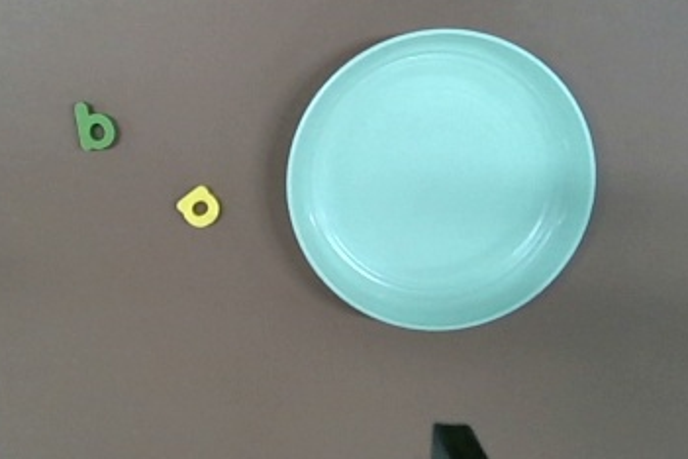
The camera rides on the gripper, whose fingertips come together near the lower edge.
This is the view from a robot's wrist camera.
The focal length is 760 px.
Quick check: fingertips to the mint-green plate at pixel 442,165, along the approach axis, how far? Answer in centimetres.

~34.5 cm

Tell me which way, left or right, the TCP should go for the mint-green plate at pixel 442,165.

right

